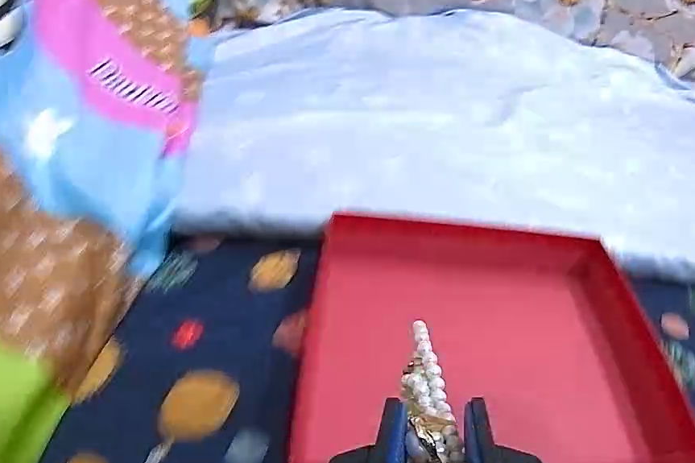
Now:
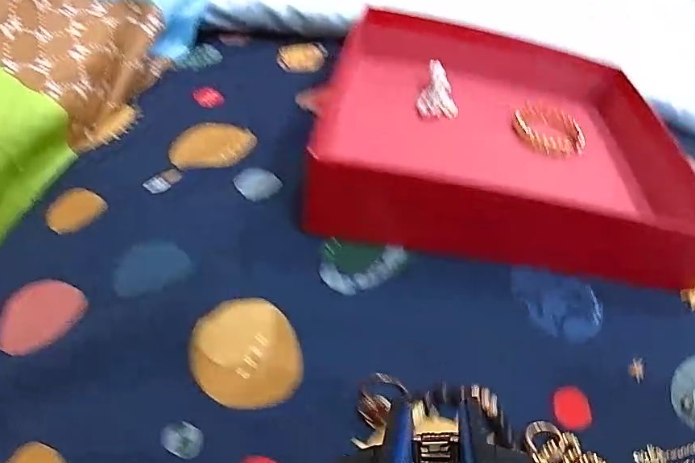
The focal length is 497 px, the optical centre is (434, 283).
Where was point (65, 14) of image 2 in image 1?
[32, 249]
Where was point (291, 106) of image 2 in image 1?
[270, 346]
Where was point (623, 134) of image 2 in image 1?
[605, 315]
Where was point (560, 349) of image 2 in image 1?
out of view
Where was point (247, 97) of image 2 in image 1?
[225, 329]
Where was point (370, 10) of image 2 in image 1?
[337, 217]
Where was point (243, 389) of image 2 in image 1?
out of view
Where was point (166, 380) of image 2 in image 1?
out of view
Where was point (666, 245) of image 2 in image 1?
out of view
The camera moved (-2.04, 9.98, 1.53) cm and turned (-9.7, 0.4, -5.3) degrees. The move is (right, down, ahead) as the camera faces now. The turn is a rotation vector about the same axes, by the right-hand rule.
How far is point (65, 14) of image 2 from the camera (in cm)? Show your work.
Match in image 1: (32, 249)
Lens distortion: too large to triangulate
Depth by eye: about 25.7 cm
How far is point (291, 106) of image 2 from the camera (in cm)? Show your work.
Match in image 1: (270, 346)
Lens distortion: too large to triangulate
Depth by eye: about 32.7 cm
